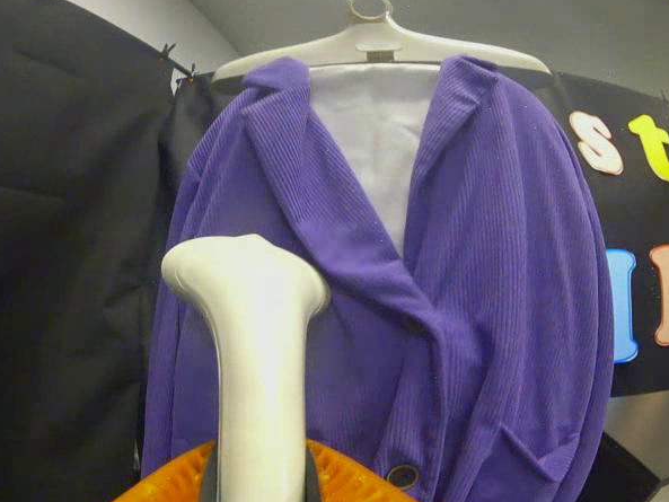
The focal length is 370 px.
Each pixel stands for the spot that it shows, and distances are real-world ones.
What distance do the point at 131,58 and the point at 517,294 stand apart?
120.4 cm

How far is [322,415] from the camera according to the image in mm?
226

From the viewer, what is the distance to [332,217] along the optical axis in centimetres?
25.6

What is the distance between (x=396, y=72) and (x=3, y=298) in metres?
0.728

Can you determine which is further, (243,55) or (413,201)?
(243,55)

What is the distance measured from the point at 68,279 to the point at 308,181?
63.3cm

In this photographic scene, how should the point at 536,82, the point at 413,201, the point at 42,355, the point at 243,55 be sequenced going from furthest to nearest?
1. the point at 243,55
2. the point at 42,355
3. the point at 536,82
4. the point at 413,201

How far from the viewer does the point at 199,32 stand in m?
1.813

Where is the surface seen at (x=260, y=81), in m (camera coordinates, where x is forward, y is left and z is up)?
(0.301, 0.059, 0.179)

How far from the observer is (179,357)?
258 millimetres

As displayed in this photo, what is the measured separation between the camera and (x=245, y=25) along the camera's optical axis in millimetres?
2051

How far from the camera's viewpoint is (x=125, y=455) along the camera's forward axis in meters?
0.597

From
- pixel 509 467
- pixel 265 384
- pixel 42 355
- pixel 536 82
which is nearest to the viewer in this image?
pixel 265 384

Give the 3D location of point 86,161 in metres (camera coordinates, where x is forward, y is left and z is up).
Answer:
(0.684, 0.548, 0.251)

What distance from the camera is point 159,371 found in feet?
0.863

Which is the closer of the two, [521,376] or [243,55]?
[521,376]

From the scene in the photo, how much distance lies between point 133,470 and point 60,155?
0.842 m

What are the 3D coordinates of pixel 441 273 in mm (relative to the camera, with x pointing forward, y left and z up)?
(247, -74, -16)

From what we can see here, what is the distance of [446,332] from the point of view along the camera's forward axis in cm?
22.3

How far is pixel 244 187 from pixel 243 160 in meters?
0.026

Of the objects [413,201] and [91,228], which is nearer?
[413,201]

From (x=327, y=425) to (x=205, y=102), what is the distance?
1069 mm

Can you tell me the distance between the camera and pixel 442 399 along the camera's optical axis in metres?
0.204
